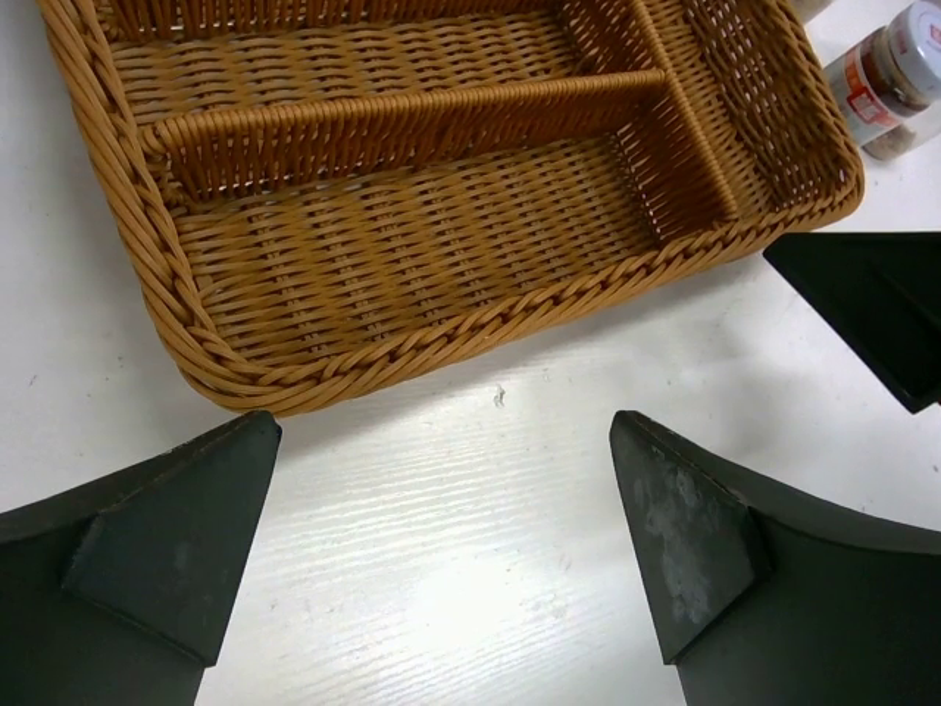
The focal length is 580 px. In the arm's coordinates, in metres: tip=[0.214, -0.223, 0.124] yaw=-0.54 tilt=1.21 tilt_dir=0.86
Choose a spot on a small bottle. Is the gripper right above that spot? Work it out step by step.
Small bottle: at (887, 80)
Going straight down, the gripper lands at: (344, 467)
Offset right in the picture ≈ 0.312 m
Offset up in the picture ≈ 0.244 m
Picture right, in the arm's axes = (cos(yaw), sin(yaw)) = (cos(-0.54), sin(-0.54)) = (0.858, -0.514)
Picture up, in the arm's axes = (-sin(yaw), cos(yaw)) = (0.514, 0.858)
Move = offset right * picture right + offset up * picture up = 0.312 * (0.858, -0.514) + 0.244 * (0.514, 0.858) = (0.393, 0.049) m
Goal = tip + move = (0.214, -0.223) + (0.393, 0.049) = (0.607, -0.174) m
Length of the move = sqrt(0.393^2 + 0.049^2) = 0.396 m
Lined up (within 0.02 m)? 0.396 >= 0.02, so no
